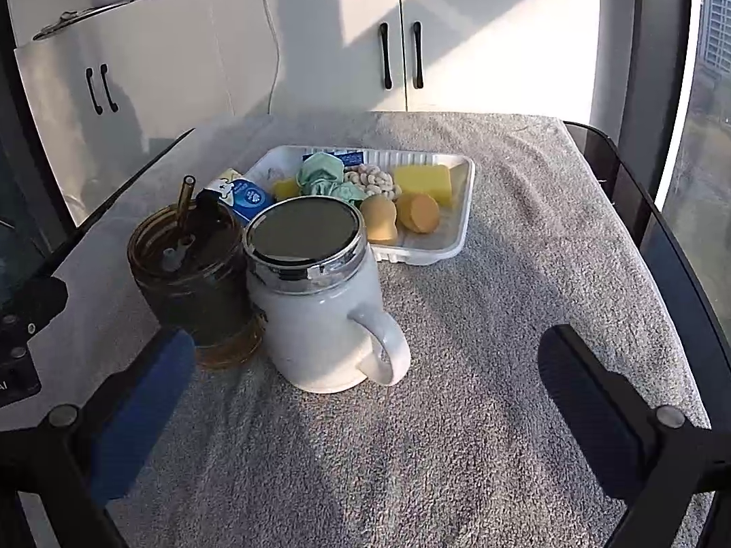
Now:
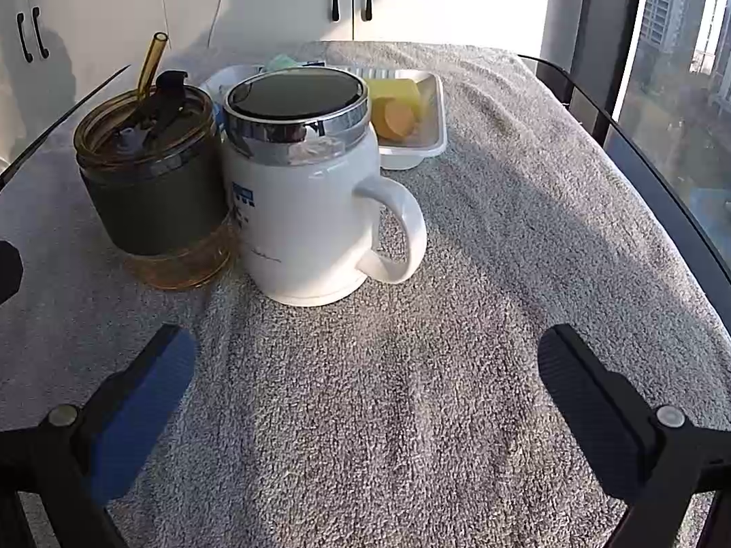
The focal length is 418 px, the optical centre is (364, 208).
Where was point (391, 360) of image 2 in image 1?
[378, 446]
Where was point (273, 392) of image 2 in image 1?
[280, 460]
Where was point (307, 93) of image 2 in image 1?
[311, 236]
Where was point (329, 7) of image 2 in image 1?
[382, 76]
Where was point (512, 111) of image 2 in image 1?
[543, 195]
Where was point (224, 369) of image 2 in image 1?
[245, 438]
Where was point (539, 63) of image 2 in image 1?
[586, 131]
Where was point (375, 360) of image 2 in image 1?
[365, 445]
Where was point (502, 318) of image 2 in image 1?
[482, 418]
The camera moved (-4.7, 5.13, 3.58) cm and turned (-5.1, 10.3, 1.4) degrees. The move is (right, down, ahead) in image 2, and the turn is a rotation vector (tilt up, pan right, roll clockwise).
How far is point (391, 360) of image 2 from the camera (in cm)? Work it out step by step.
In image 1: (378, 446)
Lens distortion: too large to triangulate
Estimated depth ≈ 21.7 cm
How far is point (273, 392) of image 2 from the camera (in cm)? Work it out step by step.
In image 1: (280, 460)
Lens distortion: too large to triangulate
Estimated depth ≈ 20.0 cm
